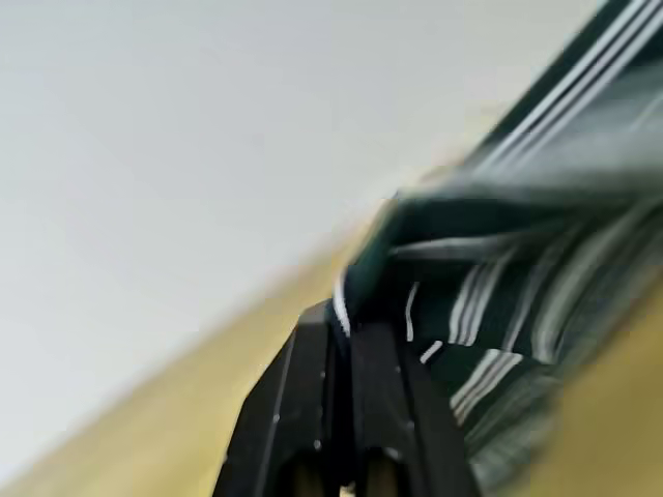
**So how far away from us is point (597, 335) in this picture?
Options: 30.0 centimeters | 17.3 centimeters**
17.3 centimeters

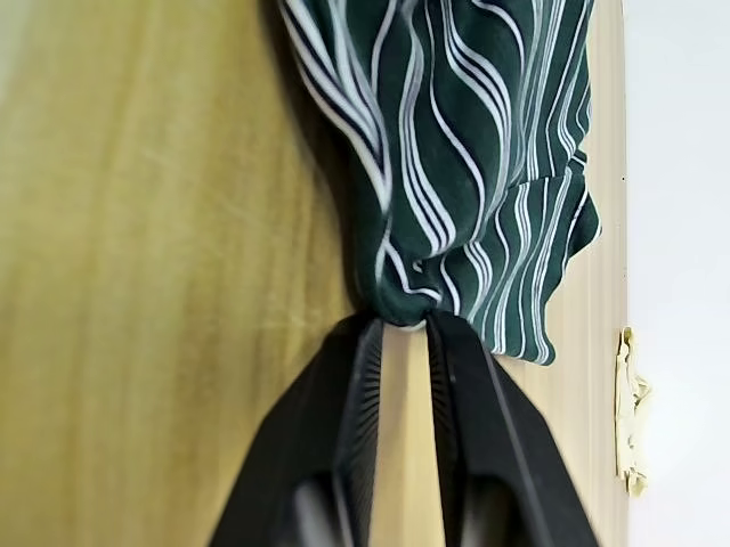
**So how far away from us is the shirt at pixel (468, 148) in this picture?
Options: 10.7 centimeters | 19.6 centimeters | 5.9 centimeters**
10.7 centimeters

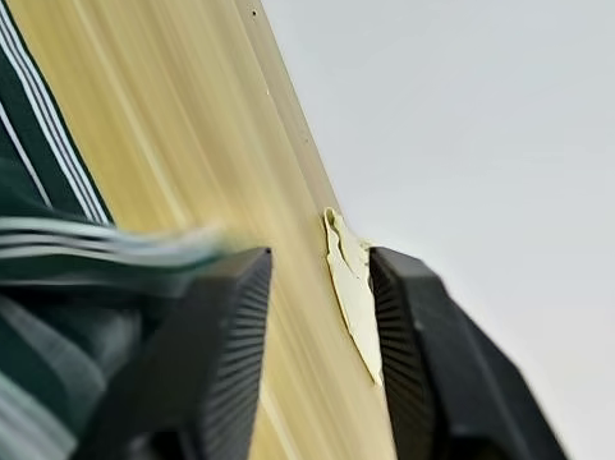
**So how far away from us is point (490, 77) in this picture?
Options: 30.8 centimeters | 48.6 centimeters**
48.6 centimeters

